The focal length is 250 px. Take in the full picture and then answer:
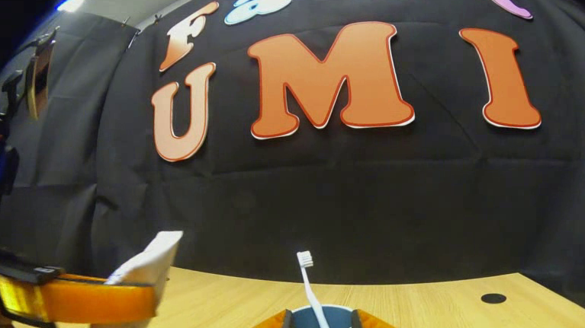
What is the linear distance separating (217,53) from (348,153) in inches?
19.17

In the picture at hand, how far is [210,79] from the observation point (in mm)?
602

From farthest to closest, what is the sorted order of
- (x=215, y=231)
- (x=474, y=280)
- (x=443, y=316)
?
(x=215, y=231), (x=474, y=280), (x=443, y=316)

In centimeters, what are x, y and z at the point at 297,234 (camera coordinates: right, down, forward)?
(1.0, 17.2, 50.6)

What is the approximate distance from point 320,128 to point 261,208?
23.8 cm

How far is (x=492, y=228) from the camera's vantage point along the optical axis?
13.64 inches

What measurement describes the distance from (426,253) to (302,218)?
27.3 cm

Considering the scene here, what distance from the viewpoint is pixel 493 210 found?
34.8 cm

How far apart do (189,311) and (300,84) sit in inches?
21.57

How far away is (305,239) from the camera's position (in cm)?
50.0

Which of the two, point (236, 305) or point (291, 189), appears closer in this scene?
point (236, 305)

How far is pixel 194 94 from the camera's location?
623mm

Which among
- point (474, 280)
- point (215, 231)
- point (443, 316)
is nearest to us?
point (443, 316)

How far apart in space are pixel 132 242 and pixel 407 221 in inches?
30.11

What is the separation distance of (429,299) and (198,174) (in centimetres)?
61.4

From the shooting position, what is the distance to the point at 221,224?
0.586m

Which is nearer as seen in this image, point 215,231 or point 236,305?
point 236,305

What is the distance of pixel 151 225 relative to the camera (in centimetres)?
67.1

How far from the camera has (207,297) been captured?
0.410m

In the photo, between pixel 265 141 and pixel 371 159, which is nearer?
pixel 371 159

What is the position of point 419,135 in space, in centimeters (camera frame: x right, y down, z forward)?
(23.2, -6.9, 41.0)

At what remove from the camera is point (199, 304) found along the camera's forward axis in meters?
0.371

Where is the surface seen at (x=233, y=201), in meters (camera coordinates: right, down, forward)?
(-0.144, 0.097, 0.570)
